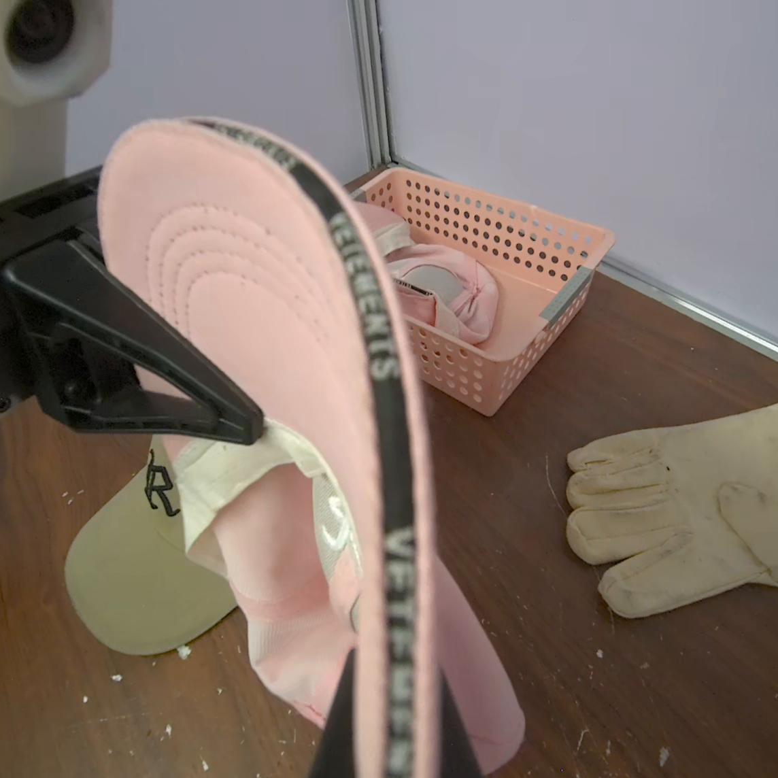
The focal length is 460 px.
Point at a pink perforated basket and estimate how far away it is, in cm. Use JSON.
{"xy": [536, 250], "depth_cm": 51.0}
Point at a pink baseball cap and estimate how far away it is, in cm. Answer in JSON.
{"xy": [232, 230], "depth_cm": 9.7}
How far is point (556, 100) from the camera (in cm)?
51.1
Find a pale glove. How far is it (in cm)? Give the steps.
Location: (753, 497)
Edges: (728, 417), (763, 583)
Size in pixels = √((763 − 728)² + (583 − 417)²) = 170 px
Physical size ≈ 13.6 cm
Depth = focal length × physical size / size in pixels = 460 × 13.6 / 170 = 36.8 cm
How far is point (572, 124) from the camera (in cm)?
51.2
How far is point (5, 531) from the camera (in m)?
0.435
